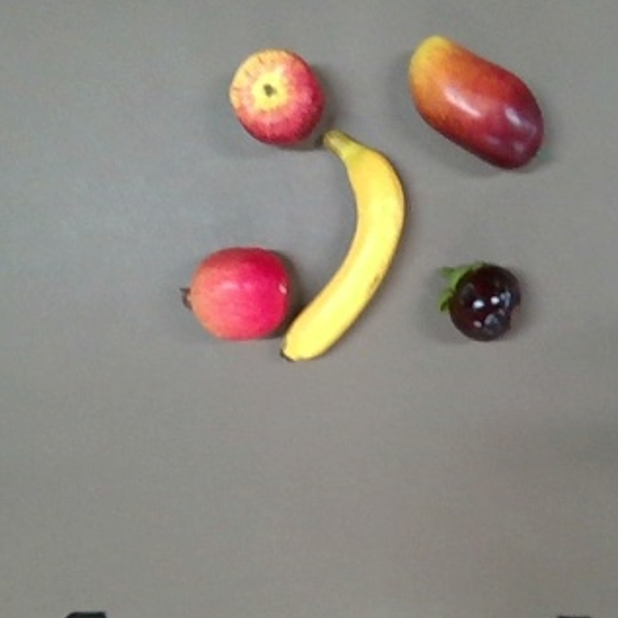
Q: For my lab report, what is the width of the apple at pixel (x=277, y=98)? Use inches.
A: Probably around 2.8 in.
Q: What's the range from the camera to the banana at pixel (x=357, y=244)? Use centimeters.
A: Looks like 60.8 cm.
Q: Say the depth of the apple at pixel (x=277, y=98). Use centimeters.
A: About 56.7 cm.
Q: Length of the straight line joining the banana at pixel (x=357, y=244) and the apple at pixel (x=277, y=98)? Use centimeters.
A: approx 12.6 cm
